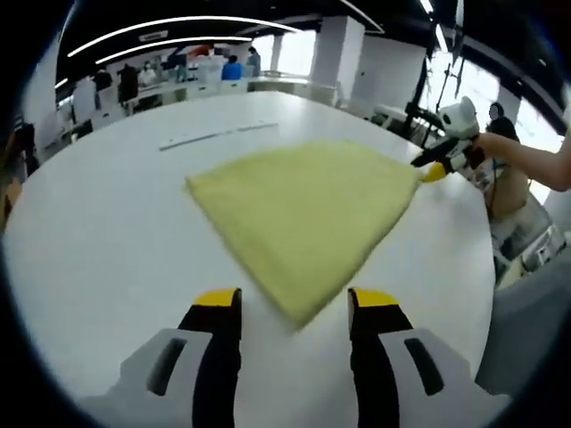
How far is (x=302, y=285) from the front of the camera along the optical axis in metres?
0.143

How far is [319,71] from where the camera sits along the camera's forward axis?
10.935ft

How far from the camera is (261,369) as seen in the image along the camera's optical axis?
0.093m

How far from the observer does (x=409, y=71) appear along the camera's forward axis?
8.528 feet

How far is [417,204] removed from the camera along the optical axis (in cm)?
26.8

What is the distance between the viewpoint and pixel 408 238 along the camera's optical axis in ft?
0.680

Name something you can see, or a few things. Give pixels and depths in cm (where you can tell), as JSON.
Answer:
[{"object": "forearm", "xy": [526, 160]}, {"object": "pale yellow garment", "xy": [303, 209], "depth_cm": 20.7}, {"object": "white table", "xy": [108, 231]}]

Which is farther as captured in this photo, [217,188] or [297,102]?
[297,102]

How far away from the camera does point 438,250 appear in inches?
7.63

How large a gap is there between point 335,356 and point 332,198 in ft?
0.571

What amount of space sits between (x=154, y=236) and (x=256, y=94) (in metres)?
0.907

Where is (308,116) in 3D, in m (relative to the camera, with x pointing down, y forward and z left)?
(-0.298, 0.543, -0.046)

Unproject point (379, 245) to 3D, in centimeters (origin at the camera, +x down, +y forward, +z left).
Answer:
(3.9, 19.3, -9.6)

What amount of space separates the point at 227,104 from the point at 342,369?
749 millimetres

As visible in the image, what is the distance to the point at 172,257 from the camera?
143 mm

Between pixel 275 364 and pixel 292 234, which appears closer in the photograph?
pixel 275 364

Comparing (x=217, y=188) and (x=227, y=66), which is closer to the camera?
(x=217, y=188)

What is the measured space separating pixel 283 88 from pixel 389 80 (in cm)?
255.2
